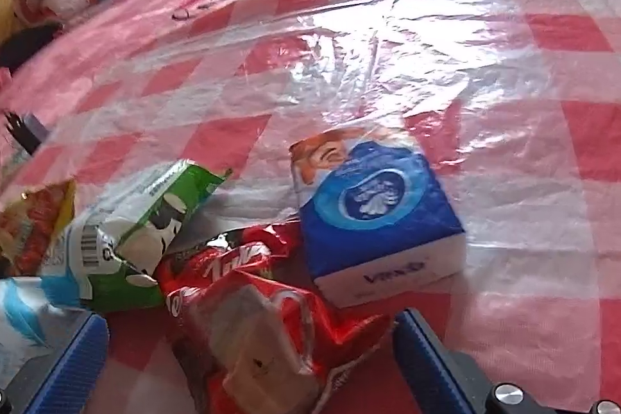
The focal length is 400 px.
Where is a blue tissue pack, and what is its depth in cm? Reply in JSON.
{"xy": [380, 225], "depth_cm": 12.7}
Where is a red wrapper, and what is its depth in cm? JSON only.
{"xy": [262, 352], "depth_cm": 11.3}
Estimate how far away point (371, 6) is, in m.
0.296
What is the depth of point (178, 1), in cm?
100.1
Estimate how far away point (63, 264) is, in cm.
16.1
